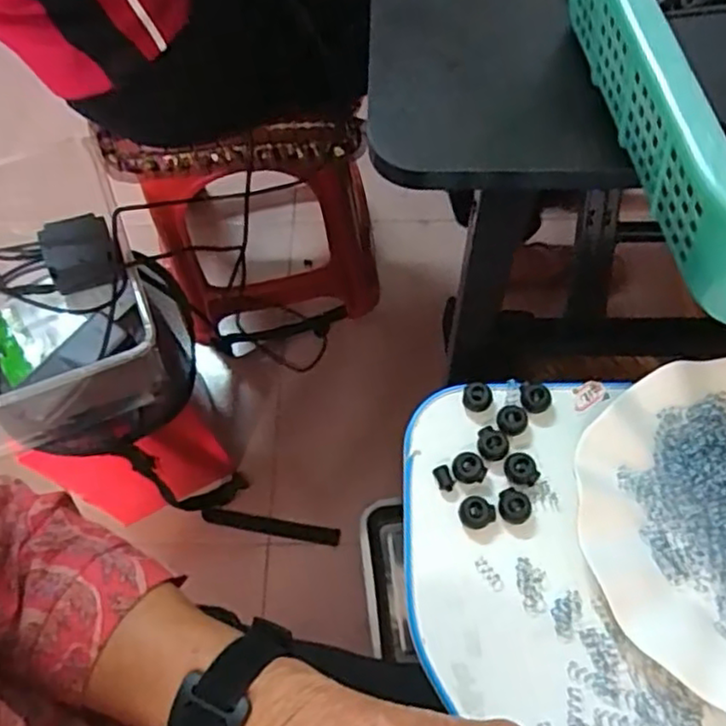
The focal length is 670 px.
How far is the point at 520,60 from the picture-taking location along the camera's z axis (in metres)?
0.402

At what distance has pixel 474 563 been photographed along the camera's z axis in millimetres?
365

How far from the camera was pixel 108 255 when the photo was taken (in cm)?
78.4

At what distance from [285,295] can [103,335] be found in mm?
386

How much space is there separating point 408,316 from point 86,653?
3.006ft

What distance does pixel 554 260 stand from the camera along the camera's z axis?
53.4 centimetres

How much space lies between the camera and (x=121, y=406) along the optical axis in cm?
75.0

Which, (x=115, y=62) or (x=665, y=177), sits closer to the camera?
(x=665, y=177)

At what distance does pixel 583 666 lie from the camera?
34.0cm

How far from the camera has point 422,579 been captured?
0.365m

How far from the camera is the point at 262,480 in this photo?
42.39 inches

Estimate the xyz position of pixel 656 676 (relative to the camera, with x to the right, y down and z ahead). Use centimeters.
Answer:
(14.7, 15.7, 33.6)

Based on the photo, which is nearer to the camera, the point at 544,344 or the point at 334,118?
the point at 544,344

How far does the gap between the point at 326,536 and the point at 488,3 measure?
31.06 inches

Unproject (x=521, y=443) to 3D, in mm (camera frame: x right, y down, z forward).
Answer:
(93, 47, 394)

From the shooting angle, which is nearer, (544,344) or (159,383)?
(544,344)

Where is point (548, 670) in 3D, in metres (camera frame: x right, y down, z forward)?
(0.094, 0.156, 0.340)

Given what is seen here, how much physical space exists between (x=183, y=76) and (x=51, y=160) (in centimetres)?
22.7

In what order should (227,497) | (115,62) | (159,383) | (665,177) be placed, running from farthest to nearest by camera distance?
(227,497) → (159,383) → (115,62) → (665,177)

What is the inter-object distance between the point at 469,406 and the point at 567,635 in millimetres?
133

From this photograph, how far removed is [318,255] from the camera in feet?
4.137

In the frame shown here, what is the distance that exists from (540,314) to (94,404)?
1.591 feet

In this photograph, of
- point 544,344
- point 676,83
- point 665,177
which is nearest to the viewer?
point 676,83
